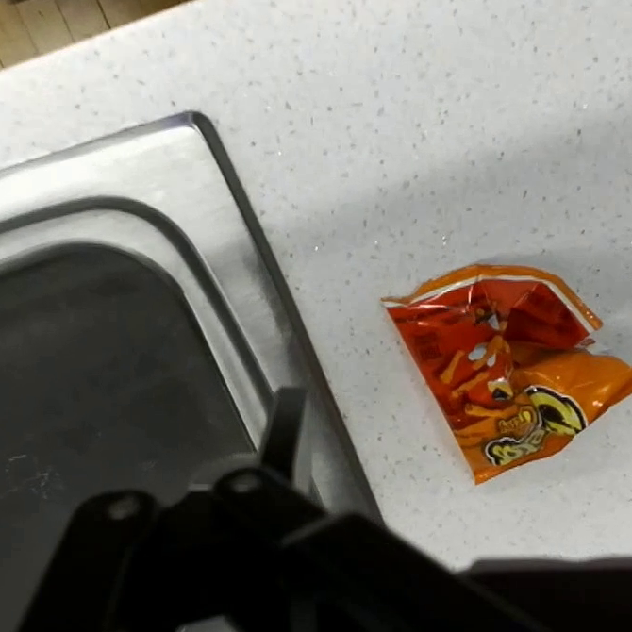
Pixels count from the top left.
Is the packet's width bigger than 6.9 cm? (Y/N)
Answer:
Y
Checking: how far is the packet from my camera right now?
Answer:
33.6 cm
